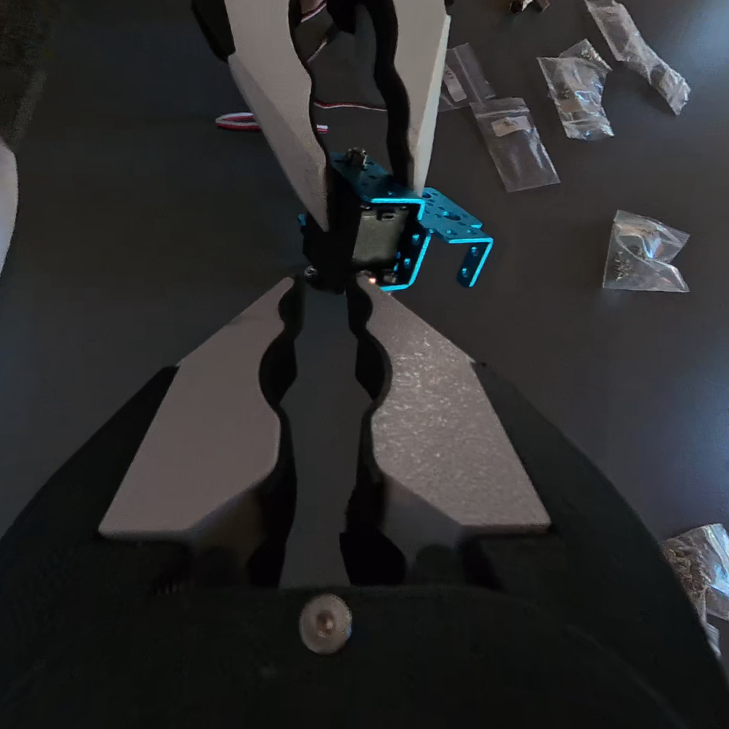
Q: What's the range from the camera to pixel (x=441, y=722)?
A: About 48mm
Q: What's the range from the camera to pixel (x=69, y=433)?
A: About 154mm
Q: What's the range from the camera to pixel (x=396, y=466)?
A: About 76mm
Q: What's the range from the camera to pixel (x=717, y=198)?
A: About 321mm
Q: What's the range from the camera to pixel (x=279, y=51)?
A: About 126mm
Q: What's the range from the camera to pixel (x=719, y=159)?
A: About 333mm
